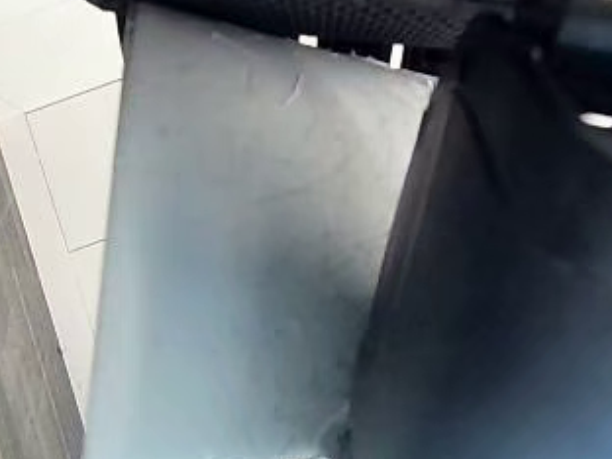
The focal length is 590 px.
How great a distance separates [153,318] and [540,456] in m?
0.052

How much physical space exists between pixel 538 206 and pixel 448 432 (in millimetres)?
28

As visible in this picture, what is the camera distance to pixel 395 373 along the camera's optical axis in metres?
0.070

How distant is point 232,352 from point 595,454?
48mm

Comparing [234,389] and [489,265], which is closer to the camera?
[489,265]

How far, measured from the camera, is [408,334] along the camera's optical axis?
0.219 feet

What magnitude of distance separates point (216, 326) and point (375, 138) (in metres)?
0.035

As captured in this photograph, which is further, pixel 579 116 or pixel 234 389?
pixel 234 389

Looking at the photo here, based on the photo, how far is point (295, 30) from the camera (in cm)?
8.1

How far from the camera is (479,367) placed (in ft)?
0.196

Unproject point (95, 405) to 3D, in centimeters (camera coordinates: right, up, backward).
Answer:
(-2.8, -2.3, -8.6)

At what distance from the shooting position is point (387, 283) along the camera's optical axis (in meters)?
0.072

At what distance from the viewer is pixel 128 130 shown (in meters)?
0.081

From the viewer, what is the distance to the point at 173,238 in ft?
0.272

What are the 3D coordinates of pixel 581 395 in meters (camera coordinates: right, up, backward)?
(0.027, -0.016, -0.056)

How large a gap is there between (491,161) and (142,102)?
4.8 cm

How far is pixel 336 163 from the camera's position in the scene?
8.6cm

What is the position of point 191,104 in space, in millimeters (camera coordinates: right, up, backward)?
(-15, 17, -81)

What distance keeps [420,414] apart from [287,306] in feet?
0.089

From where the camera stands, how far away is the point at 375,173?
87 millimetres

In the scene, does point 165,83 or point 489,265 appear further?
point 165,83
